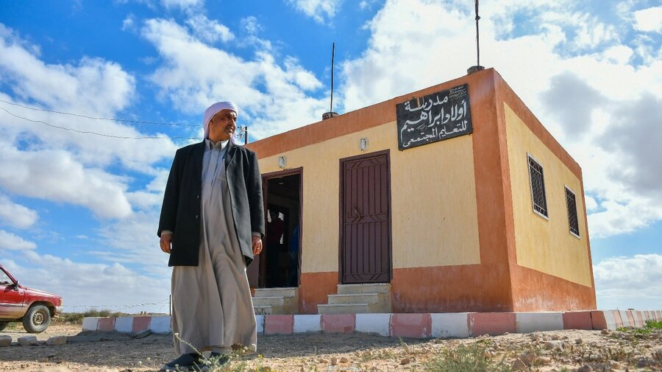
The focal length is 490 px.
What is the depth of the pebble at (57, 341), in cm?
595.7
